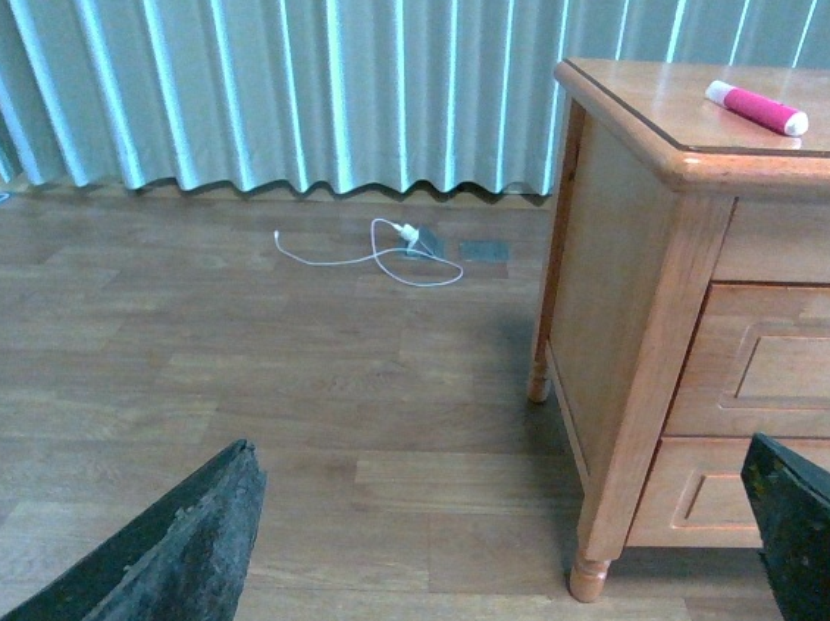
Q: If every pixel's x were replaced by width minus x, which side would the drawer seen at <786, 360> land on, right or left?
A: left
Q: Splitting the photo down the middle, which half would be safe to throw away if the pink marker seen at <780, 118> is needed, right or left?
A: left
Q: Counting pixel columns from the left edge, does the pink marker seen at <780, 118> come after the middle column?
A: yes
